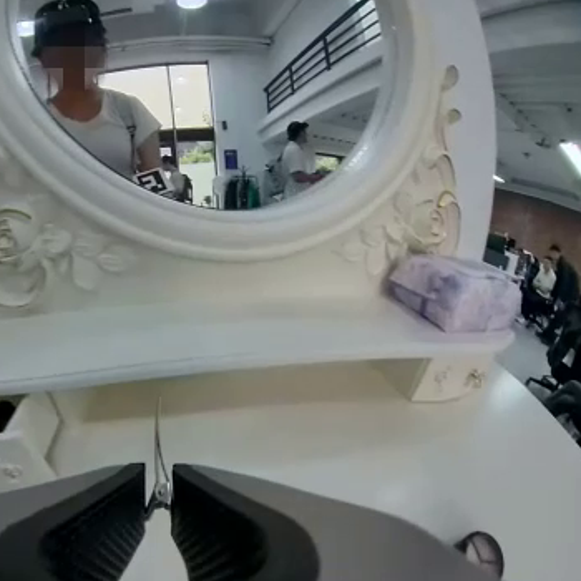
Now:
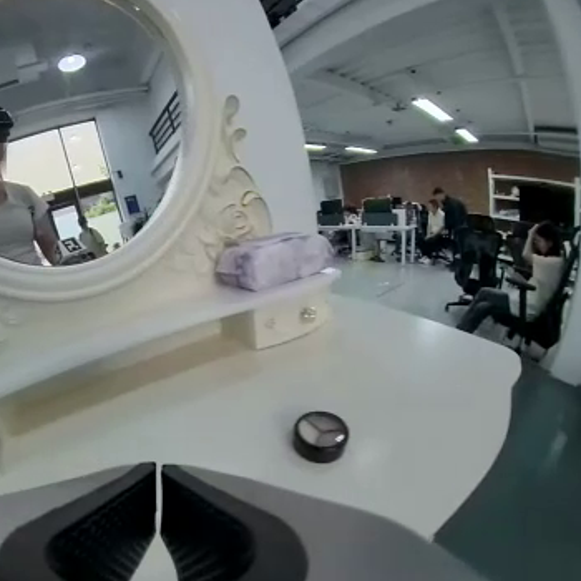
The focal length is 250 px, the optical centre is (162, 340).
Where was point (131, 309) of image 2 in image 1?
[274, 294]
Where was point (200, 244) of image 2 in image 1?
[382, 237]
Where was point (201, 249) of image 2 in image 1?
[382, 244]
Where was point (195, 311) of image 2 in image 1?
[374, 333]
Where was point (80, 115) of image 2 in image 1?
[192, 56]
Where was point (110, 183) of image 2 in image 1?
[212, 132]
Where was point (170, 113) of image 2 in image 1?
[292, 73]
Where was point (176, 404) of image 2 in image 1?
[315, 452]
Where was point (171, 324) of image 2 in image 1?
[351, 347]
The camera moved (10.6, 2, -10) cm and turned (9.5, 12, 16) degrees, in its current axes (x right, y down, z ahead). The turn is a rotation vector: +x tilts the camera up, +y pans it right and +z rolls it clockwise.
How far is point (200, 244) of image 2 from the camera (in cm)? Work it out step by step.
In image 1: (382, 237)
Lens distortion: too large to triangulate
Estimated depth ~ 40.3 cm
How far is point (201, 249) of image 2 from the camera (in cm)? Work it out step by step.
In image 1: (382, 244)
Lens distortion: too large to triangulate
Estimated depth ~ 40.7 cm
